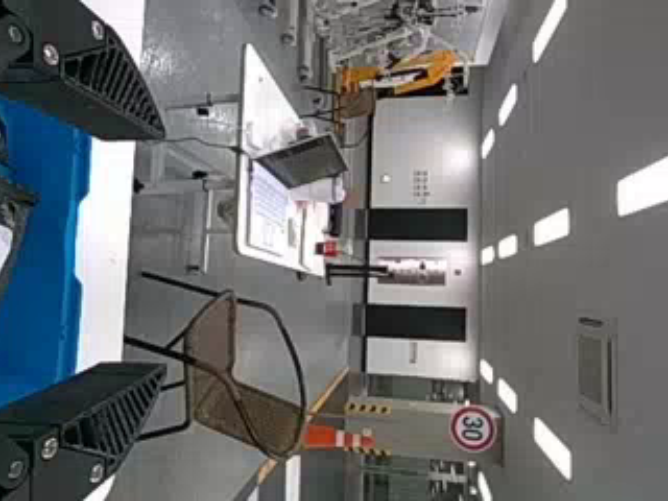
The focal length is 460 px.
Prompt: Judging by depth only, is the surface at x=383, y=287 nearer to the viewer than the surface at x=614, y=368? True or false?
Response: false

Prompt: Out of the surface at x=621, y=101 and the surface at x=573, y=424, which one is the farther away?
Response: the surface at x=573, y=424

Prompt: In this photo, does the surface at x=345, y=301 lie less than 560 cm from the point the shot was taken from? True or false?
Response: false

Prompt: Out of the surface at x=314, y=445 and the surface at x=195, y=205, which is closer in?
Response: the surface at x=195, y=205

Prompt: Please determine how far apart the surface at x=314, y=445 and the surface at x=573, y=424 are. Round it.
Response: about 251 cm

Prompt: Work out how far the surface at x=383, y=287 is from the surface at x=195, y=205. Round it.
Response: about 751 cm

